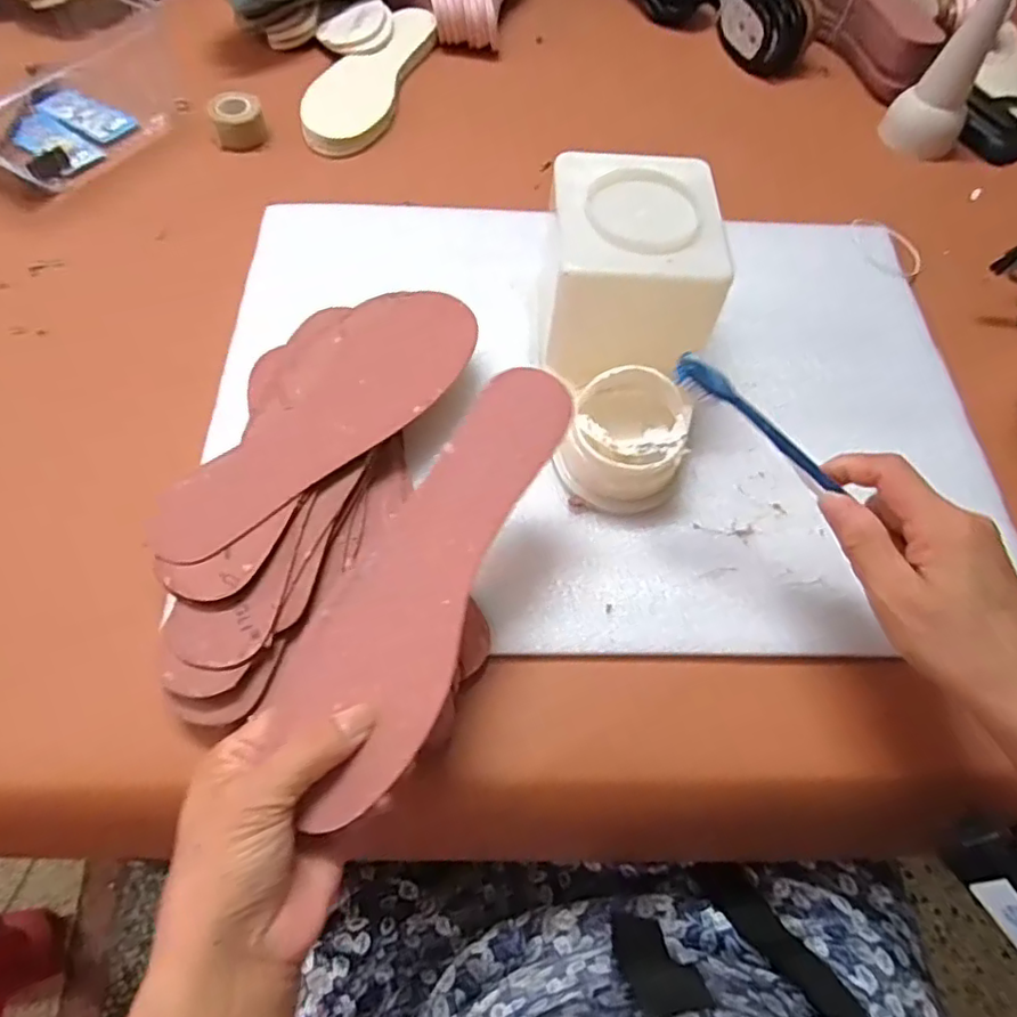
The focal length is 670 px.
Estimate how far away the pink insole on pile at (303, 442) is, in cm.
40.7
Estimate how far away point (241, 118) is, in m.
0.596
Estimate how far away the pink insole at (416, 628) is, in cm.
31.3
